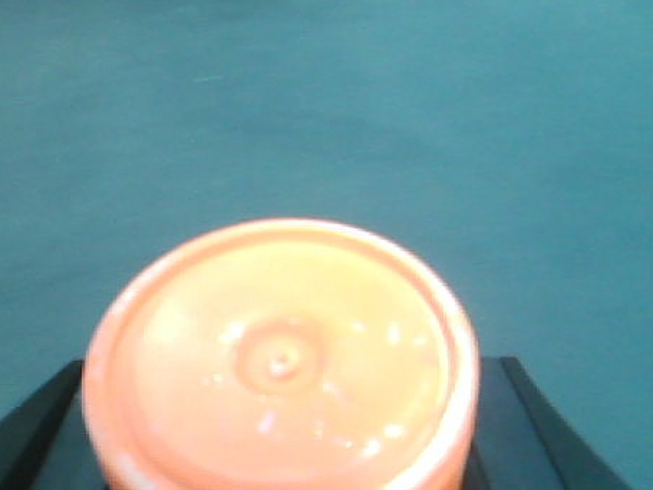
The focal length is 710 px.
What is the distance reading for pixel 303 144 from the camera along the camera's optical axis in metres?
0.610

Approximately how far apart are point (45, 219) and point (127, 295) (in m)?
0.487

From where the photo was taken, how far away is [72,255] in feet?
1.711

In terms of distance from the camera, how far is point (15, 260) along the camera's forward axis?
0.517 metres

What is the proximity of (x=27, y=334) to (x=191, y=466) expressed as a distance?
1.462 feet

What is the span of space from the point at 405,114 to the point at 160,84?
22.9cm

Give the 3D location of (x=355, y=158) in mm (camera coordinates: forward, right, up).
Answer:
(602, 24, 73)

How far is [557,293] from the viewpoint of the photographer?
20.84 inches

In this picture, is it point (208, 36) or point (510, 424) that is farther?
point (208, 36)

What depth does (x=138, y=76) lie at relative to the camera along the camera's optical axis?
0.653 meters

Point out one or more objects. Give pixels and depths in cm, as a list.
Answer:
- capacitor (279,348): 9.0 cm

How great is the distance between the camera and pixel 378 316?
9.4 centimetres

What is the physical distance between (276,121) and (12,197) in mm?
230

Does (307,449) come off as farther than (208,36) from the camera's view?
No

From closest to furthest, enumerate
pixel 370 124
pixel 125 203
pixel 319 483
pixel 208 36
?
1. pixel 319 483
2. pixel 125 203
3. pixel 370 124
4. pixel 208 36

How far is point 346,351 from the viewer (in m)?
0.090

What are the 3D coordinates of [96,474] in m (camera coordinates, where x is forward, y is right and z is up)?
(0.087, -0.028, -0.028)

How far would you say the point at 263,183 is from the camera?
579 mm
